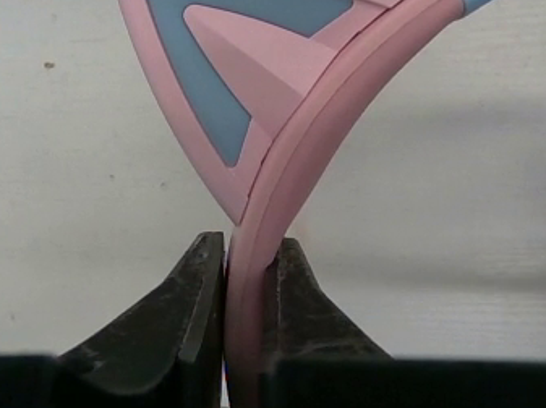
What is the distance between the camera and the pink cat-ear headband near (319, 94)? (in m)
0.117 m
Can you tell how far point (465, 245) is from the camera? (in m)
0.336 m
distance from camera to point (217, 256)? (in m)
0.124 m
